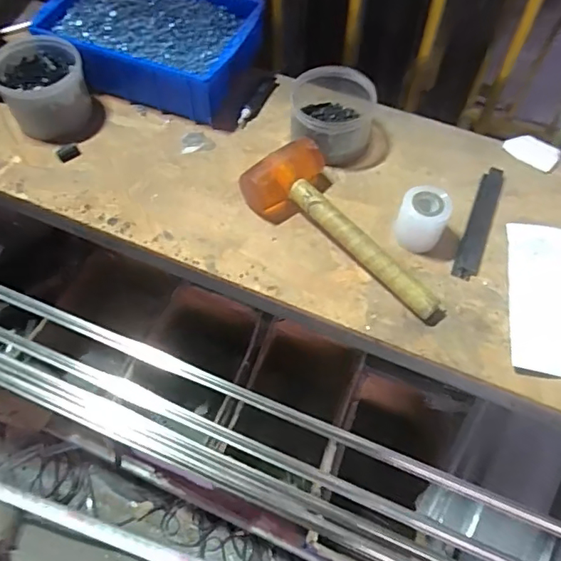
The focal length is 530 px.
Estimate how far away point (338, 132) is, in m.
0.70
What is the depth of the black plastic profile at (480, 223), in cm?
69.7
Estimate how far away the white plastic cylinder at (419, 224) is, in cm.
65.9
